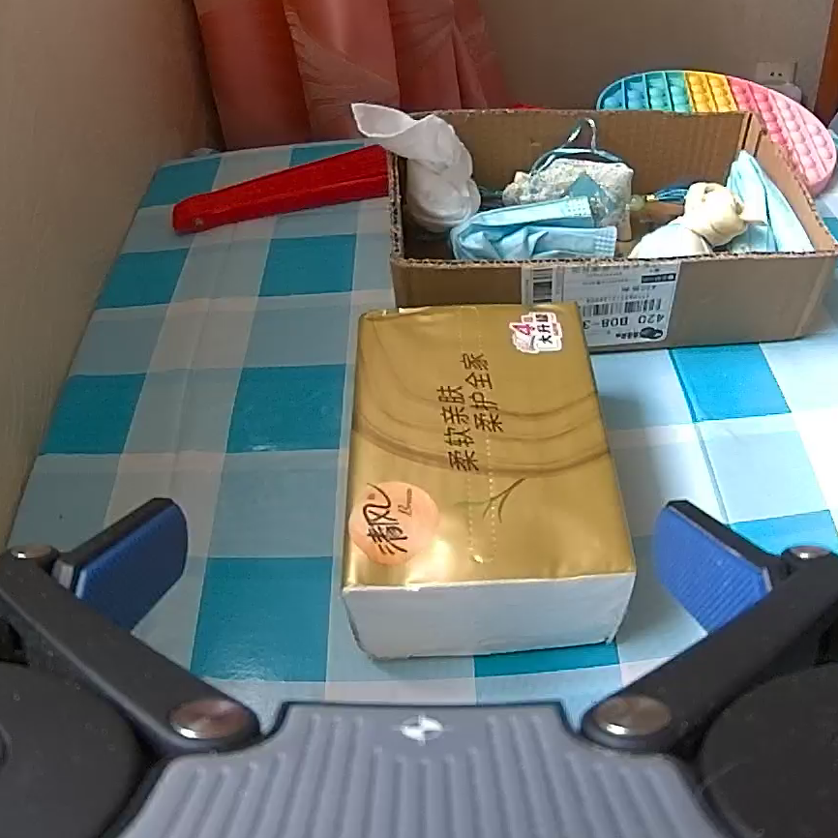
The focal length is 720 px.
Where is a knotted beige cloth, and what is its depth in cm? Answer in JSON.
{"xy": [708, 208], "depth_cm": 34.1}
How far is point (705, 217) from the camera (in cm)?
34.1
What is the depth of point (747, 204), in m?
0.364
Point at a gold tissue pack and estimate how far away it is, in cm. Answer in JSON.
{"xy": [478, 460], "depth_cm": 24.9}
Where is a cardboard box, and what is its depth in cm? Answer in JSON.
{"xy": [719, 294], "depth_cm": 33.6}
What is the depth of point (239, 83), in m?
0.647
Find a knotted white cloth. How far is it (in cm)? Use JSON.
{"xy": [433, 161], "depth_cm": 37.7}
